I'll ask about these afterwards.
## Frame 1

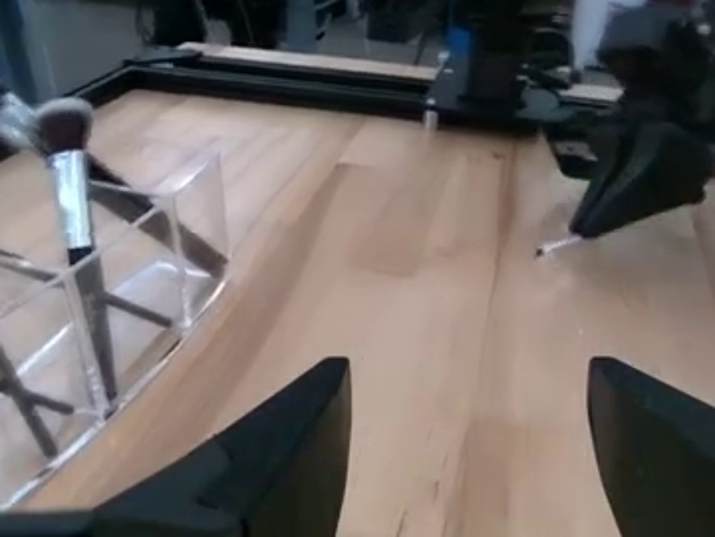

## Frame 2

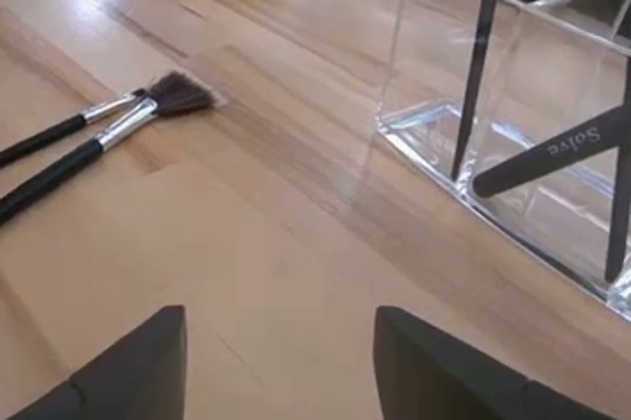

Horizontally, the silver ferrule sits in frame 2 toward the left.
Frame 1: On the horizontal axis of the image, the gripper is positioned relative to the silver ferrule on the right.
